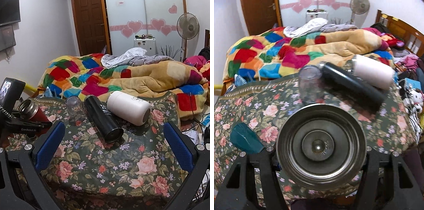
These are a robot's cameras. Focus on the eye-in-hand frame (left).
Lengthwise, the white flask near (128, 107) comes in at around 0.148 m.
The black flask near (103, 117) sits 0.349 m from the camera.
The patchwork blanket near (116, 77) is at a depth of 0.889 m.
To fit around the white flask near (128, 107), the fingers should spread 0.080 m.
Of the white flask near (128, 107) and the red steel cup near (33, 111), the shallower in depth is the red steel cup.
Measured point to point, the white flask near (128, 107) and the black flask near (103, 117) are 0.082 m apart.
